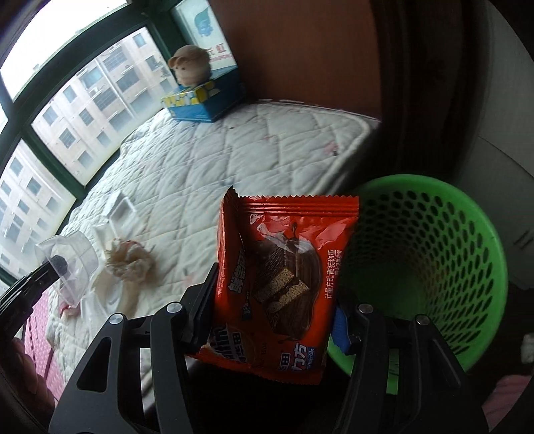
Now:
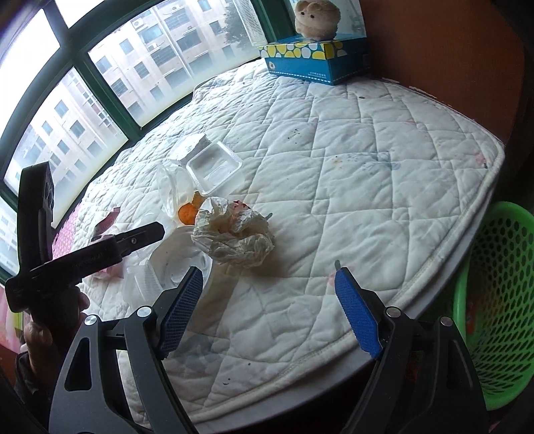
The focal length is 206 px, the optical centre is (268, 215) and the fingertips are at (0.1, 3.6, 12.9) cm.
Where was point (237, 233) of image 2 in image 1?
[127, 261]
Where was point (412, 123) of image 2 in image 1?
[265, 139]
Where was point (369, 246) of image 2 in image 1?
[203, 255]
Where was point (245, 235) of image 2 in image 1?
[131, 261]
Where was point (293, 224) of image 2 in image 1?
[165, 249]
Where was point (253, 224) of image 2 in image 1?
[135, 253]
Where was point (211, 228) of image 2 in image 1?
[113, 260]
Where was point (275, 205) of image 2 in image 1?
[157, 238]
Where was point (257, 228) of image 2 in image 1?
[138, 255]
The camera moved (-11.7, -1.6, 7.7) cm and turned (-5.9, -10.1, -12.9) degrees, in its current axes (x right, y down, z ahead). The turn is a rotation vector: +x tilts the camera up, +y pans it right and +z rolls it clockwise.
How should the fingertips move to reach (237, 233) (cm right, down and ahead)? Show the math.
In image 1: (127, 261)
Lens distortion: too large to triangulate
Depth ≈ 15.7 cm
Right of the camera = (x − centre x) × depth ÷ focal length = (237 − 268) × 15.7 ÷ 206 = -2.4 cm
Down from the camera = (y − centre y) × depth ÷ focal length = (233 − 215) × 15.7 ÷ 206 = 1.4 cm
From the fingertips = (right, down, depth) − fingertips = (-2.4, 1.4, 15.7) − (0.1, 3.6, 12.9) = (-2.5, -2.2, 2.8) cm
Between the fingers? no
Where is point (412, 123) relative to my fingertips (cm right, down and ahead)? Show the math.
In image 1: (265, 139)
Lens distortion: too large to triangulate
Depth ≈ 20.6 cm
Right of the camera ≈ 19.2 cm
Down from the camera ≈ -12.4 cm
From the fingertips = (right, down, depth) − fingertips = (19.2, -12.4, 20.6) − (0.1, 3.6, 12.9) = (19.1, -16.0, 7.7) cm
Between the fingers? no
